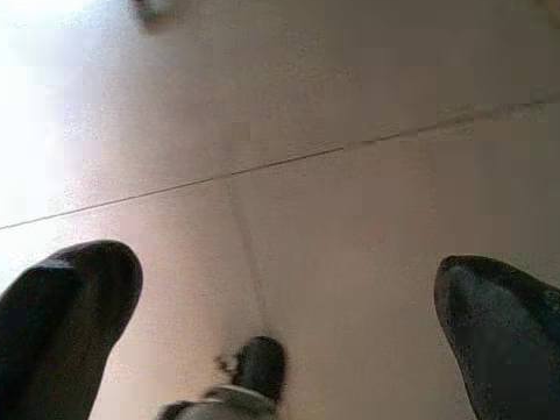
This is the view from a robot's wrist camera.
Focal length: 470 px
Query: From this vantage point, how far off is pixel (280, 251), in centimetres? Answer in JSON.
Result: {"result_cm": 62.2}
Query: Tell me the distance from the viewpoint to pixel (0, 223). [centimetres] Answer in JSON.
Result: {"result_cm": 64.2}
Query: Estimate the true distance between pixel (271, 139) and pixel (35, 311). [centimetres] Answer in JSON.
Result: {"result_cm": 58.9}
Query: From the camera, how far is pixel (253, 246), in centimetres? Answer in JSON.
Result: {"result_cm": 62.5}
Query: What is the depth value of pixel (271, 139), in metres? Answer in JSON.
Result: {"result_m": 0.641}
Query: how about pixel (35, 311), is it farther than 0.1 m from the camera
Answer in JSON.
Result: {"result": false}
